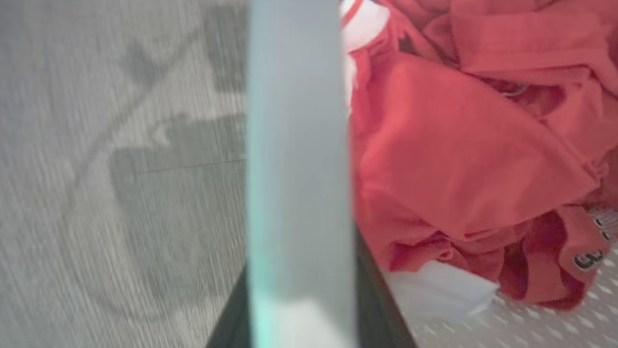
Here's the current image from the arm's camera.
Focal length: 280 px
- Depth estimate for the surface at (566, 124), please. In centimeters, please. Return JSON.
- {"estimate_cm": 13.6}
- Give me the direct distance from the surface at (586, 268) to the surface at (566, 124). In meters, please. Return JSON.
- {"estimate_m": 0.098}
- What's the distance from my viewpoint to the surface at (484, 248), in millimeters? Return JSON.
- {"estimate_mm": 166}
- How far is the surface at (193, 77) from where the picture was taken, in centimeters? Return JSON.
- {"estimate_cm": 18.1}
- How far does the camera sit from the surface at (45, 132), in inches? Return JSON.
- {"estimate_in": 6.9}
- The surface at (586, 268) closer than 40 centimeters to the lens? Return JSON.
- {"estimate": true}
